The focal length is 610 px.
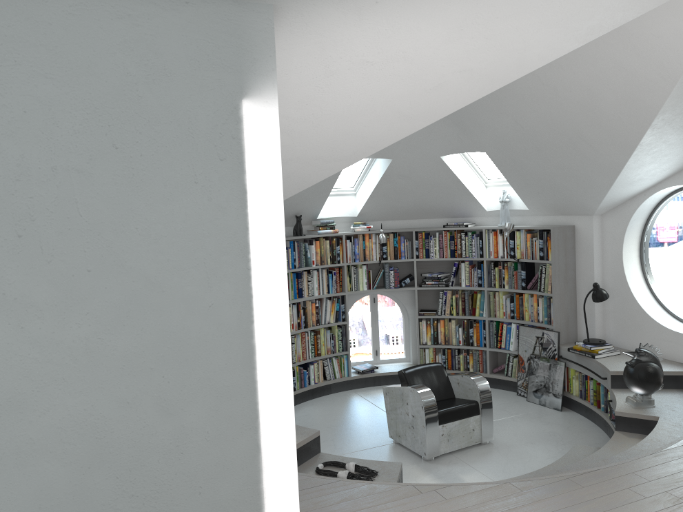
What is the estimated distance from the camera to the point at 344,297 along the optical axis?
313 inches

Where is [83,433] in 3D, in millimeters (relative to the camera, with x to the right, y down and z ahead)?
(-1003, 690, 2392)

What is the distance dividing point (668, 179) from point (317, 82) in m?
4.43

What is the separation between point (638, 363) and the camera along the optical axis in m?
5.39

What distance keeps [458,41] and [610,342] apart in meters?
4.97

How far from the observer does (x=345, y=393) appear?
7.90 metres

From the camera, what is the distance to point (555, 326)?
705 centimetres

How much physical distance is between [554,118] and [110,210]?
4.13 meters

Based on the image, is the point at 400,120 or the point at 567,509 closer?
the point at 567,509

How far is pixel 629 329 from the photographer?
666cm

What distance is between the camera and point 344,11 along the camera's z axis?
2.72 metres

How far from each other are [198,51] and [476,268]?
233 inches

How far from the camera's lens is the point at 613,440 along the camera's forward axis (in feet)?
17.0

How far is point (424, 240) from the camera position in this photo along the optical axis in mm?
8010

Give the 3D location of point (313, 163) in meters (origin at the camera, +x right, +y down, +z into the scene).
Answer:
(-0.19, -0.63, 4.13)

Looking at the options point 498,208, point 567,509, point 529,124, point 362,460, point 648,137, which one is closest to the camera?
point 567,509

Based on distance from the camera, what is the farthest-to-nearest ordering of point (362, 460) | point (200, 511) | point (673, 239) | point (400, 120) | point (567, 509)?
1. point (673, 239)
2. point (362, 460)
3. point (400, 120)
4. point (567, 509)
5. point (200, 511)

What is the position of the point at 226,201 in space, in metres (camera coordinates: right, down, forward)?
(-0.48, -0.23, 2.56)

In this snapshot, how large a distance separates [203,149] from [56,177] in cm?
57

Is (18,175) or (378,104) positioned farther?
(378,104)

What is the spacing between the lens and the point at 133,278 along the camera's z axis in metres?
2.43

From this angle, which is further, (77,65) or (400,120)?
(400,120)

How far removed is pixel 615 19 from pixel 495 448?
415 centimetres
